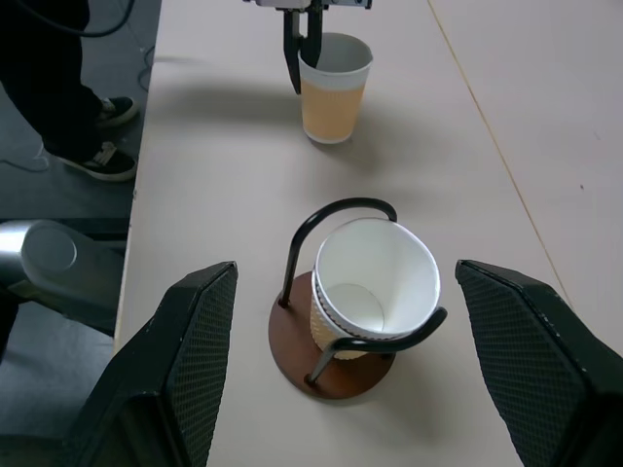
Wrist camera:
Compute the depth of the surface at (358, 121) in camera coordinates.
44.2 cm from the camera.
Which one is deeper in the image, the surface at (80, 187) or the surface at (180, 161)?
The more distant is the surface at (80, 187).
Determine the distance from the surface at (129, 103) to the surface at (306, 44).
It comes to 123.1 cm.
